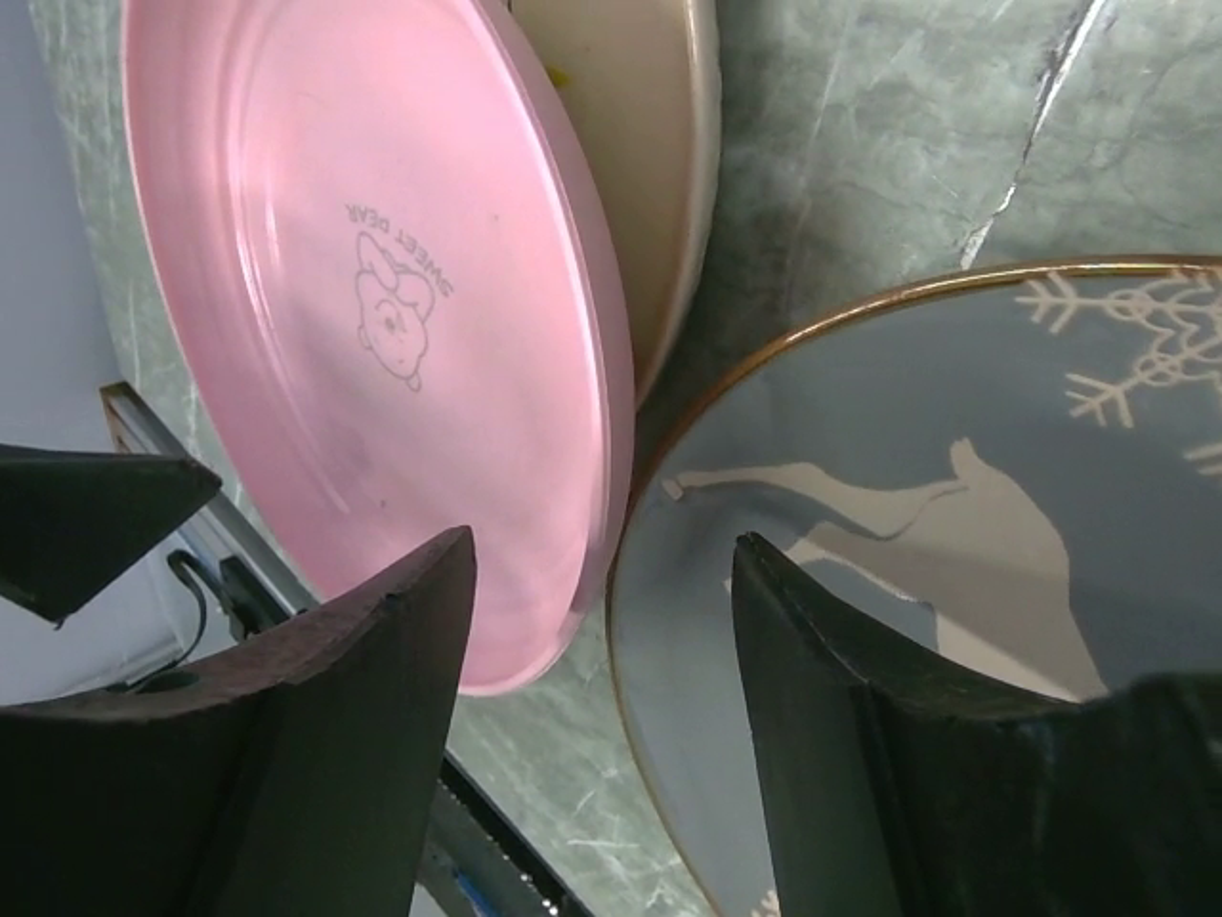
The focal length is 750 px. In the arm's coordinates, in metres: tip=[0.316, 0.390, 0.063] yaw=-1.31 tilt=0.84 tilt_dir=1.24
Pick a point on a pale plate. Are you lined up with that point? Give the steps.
Pale plate: at (671, 153)
Spot straight below the gripper: (683, 502)
Error right in the image ~ -0.012 m
Error up in the image ~ 0.072 m
Image right, in the arm's axes = (cos(yaw), sin(yaw)) = (cos(-1.31), sin(-1.31)) = (0.258, -0.966)
Image up, in the arm's axes = (-sin(yaw), cos(yaw)) = (0.966, 0.258)
Move = error right * image right + error up * image up = -0.012 * (0.258, -0.966) + 0.072 * (0.966, 0.258) = (0.066, 0.030) m
New position = tip + move = (0.316, 0.390) + (0.066, 0.030) = (0.382, 0.420) m
Length of the move = sqrt(0.066**2 + 0.030**2) = 0.072 m
Lined up (within 0.02 m)? 0.072 >= 0.02, so no
